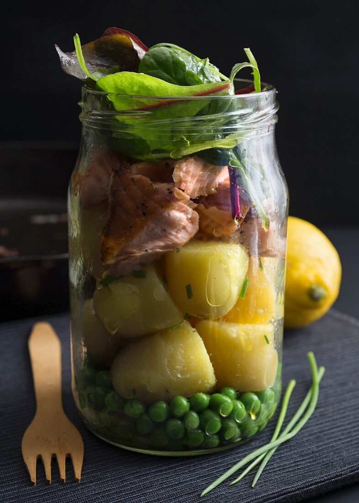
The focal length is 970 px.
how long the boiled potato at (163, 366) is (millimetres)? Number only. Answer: 44
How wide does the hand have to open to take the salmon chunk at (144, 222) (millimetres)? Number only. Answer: 37
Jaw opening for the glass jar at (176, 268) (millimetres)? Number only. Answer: 96
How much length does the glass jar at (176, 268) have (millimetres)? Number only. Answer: 159
